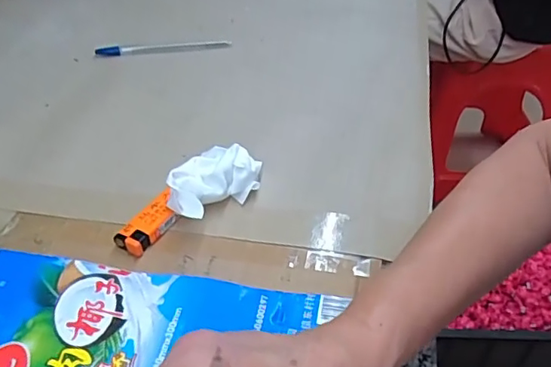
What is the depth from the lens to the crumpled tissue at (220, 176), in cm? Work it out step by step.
Opposite edges: (169, 197), (262, 164)
Physical size across the view ≈ 7.6 cm
Size in pixels = √((262 - 169)² + (197 - 164)²) = 99 px
Focal length ≈ 530 px
Distance = focal length × physical size / size in pixels = 530 × 7.6 / 99 = 40.7 cm
